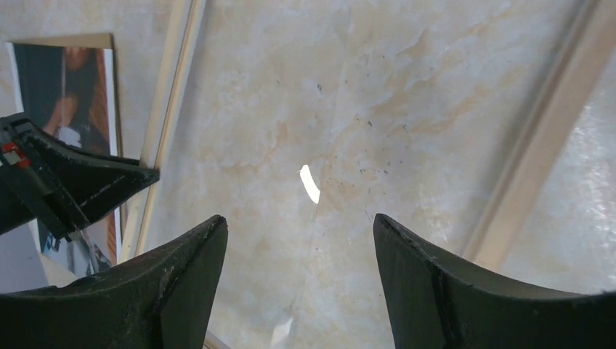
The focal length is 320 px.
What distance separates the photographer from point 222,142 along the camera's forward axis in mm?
345

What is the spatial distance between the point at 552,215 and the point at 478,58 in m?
0.12

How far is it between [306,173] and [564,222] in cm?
19.9

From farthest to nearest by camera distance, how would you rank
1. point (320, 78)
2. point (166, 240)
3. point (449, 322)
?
point (166, 240) > point (320, 78) > point (449, 322)

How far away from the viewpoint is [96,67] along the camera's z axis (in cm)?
42.5

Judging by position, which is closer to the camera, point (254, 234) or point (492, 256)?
point (492, 256)

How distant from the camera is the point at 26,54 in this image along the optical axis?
51.6 centimetres

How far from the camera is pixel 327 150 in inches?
11.24

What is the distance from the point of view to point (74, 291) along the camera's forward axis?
60 millimetres

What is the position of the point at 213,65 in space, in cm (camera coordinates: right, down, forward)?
(-10.1, -11.7, 33.2)

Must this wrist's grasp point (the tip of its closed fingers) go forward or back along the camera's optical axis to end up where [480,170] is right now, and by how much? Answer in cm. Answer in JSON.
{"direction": "forward", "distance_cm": 8.0}

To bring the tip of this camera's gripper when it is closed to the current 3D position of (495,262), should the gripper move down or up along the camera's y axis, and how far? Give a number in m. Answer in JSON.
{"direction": "down", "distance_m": 0.044}

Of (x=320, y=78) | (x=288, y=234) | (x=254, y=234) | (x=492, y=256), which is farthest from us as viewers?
(x=254, y=234)

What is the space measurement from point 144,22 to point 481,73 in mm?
369

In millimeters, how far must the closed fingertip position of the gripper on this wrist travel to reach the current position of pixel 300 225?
169

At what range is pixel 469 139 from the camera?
0.23 metres

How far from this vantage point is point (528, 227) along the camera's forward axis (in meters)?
0.22

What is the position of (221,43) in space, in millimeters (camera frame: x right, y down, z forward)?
(-89, -136, 321)

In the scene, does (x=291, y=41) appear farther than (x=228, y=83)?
No

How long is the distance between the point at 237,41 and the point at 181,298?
0.28m

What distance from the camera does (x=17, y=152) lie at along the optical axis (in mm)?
225

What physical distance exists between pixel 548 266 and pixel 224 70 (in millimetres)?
327

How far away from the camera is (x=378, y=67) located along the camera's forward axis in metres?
0.25

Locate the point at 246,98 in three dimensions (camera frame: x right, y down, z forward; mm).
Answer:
(-63, -79, 318)

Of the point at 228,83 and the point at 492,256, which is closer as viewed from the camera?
the point at 492,256

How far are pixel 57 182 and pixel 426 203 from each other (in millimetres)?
295

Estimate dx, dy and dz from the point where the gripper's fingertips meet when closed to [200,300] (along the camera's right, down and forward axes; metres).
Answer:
(-0.034, 0.023, -0.039)
